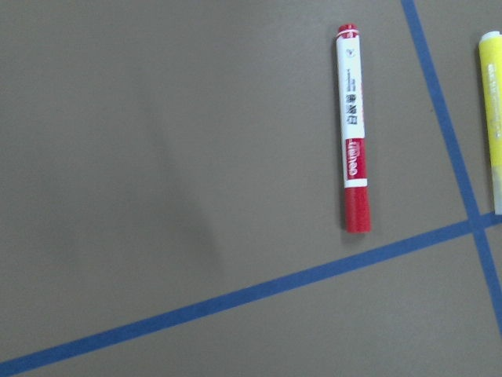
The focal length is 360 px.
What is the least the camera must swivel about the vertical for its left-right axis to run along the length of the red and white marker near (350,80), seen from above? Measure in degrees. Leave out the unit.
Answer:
87
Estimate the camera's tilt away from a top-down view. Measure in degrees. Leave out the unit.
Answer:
5
